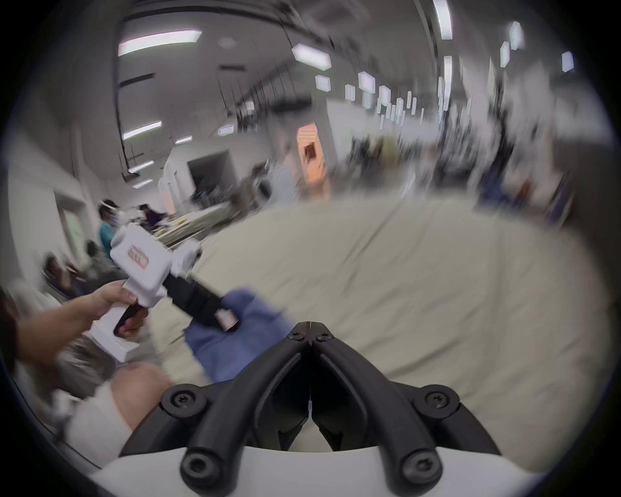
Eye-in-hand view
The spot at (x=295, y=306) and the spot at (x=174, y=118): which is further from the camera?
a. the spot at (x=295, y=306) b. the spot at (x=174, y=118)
b
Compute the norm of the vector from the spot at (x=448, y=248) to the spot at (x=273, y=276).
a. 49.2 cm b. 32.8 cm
a
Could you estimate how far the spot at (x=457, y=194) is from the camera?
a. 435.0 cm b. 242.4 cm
b
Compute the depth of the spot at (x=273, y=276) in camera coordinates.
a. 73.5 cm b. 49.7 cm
b
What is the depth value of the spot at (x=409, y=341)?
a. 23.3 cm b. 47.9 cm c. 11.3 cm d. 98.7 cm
a
